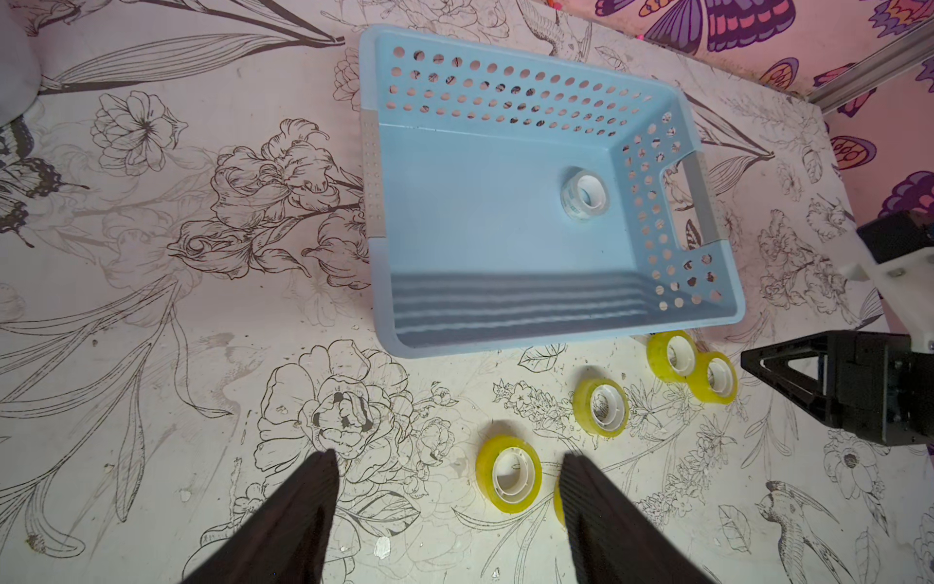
In this shot, the vertical image direction of the yellow roll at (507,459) with respect to the light blue plastic basket at (484,122) is down.
As viewed by the camera, the gripper fingers sit, relative to the light blue plastic basket at (484,122), on the left.
The correct sideways move for the gripper to avoid the yellow roll is to the left.
